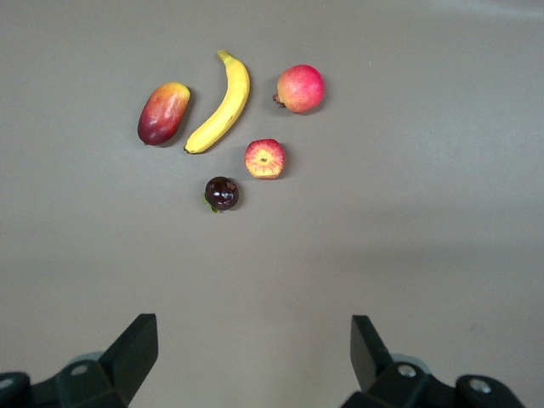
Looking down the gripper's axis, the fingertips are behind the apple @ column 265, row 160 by 15.5 inches.
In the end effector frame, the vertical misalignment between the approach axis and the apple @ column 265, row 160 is 4.2 inches up.
